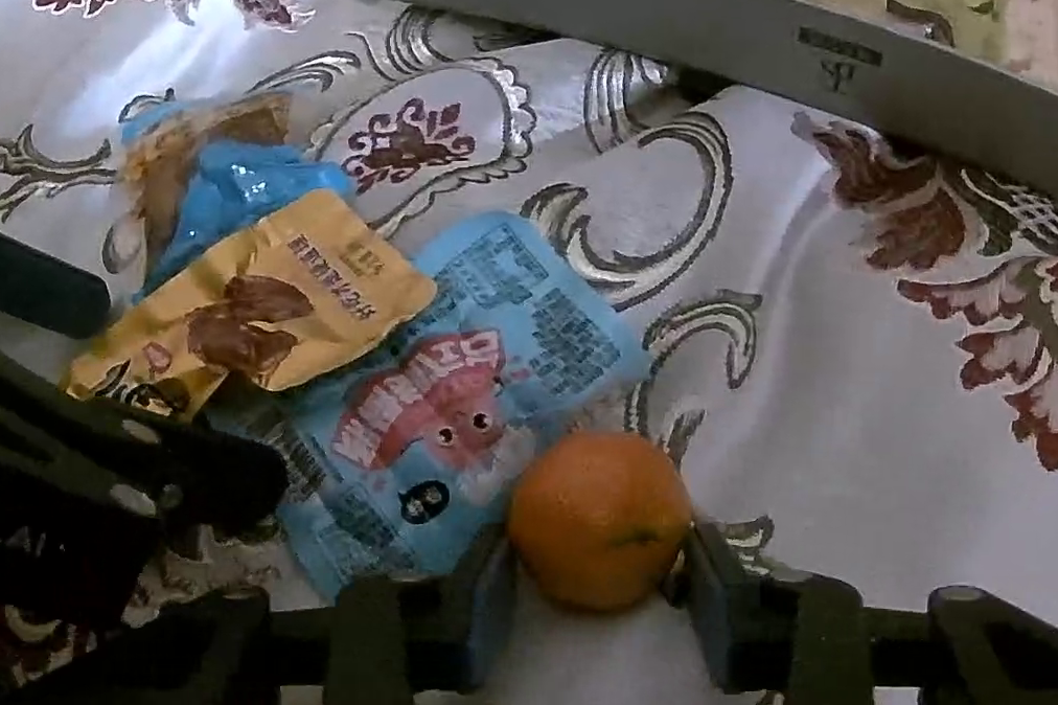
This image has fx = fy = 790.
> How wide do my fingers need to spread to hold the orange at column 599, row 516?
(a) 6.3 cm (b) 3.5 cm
b
